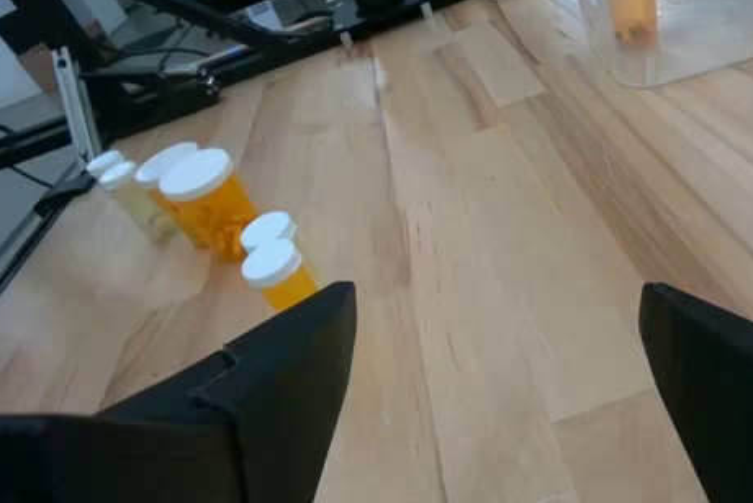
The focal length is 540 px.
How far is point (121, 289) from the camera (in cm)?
37.7
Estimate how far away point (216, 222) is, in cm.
34.4
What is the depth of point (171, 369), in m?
0.295
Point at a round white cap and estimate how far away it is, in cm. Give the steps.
Pixel: (202, 169)
Edge pixels: (164, 193), (228, 157)
Size in the image = √((228 - 164)² + (193 - 157)²) = 73 px
Real size ≈ 4.3 cm
Distance from the camera = focal length · real size / size in the image = 540 · 4.3 / 73 = 31.8 cm
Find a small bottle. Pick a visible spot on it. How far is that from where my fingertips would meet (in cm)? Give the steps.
Where the fingertips would meet: at (508, 301), depth ≈ 10.9 cm
Small bottle: at (118, 184), depth ≈ 38.9 cm
Ahead = object depth - fingertip depth = 38.9 - 10.9 = 28.0 cm
Right of the fingertips ≈ -25.9 cm
Down from the fingertips ≈ -3.8 cm
Distance = √(ahead² + right² + down²) = √(28.0² + (-25.9)² + (-3.8)²) = 38.3 cm
